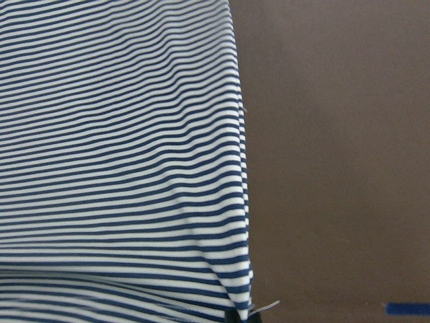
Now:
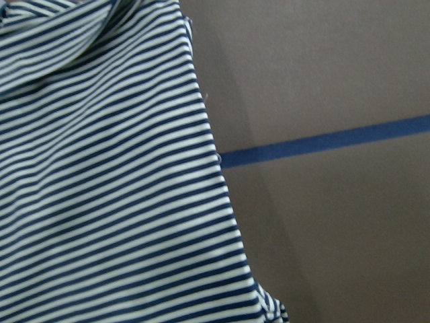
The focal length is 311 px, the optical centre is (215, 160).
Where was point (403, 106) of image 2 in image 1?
out of view
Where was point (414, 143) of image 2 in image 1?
out of view
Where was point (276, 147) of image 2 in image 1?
out of view
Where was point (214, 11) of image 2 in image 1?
out of view
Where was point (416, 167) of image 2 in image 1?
out of view
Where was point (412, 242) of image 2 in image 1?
out of view
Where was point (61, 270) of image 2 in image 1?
out of view
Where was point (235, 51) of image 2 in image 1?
out of view
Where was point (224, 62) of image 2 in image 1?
out of view
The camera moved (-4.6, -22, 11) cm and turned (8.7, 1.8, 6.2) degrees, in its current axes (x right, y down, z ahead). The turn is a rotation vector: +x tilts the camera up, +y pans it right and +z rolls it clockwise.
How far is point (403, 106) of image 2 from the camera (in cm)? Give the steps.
Same point in image 1: out of view, so can't triangulate
Depth ≈ 18.4 cm
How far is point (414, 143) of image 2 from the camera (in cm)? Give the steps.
Same point in image 1: out of view, so can't triangulate
Depth ≈ 18.1 cm
